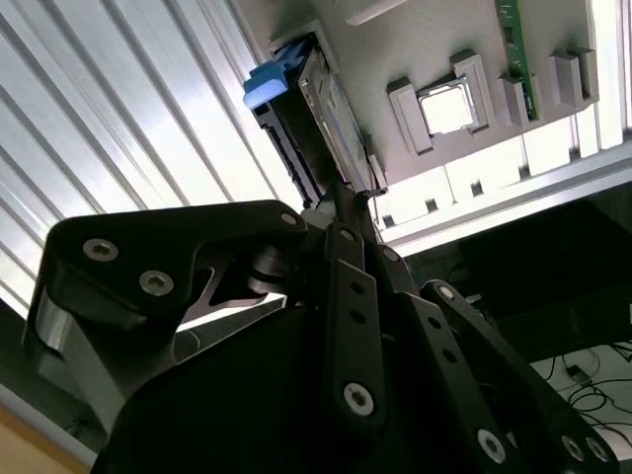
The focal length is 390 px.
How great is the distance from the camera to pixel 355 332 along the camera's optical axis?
0.256 feet

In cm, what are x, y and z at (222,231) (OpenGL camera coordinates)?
(-2.2, 0.1, -9.5)

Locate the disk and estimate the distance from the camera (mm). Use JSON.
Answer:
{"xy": [322, 104], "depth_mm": 167}

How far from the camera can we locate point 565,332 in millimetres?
990

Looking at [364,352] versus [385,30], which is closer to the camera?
[364,352]

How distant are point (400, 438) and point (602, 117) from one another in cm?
33.0

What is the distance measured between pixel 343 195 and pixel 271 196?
20.1cm

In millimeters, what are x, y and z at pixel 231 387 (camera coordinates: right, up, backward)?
(-14, -25, -64)

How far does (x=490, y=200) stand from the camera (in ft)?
1.11

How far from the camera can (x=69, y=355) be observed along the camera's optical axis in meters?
0.08

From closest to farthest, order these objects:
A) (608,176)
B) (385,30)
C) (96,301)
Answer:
(96,301) < (385,30) < (608,176)

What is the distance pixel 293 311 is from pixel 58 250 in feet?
0.15

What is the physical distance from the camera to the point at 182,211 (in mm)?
95

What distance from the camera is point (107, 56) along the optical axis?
11.29 inches

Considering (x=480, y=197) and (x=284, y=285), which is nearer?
(x=284, y=285)

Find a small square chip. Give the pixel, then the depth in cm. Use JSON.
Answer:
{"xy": [448, 110], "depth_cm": 28.2}

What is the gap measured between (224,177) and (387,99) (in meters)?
0.15

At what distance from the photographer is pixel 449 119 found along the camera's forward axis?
28.6 centimetres

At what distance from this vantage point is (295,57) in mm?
183
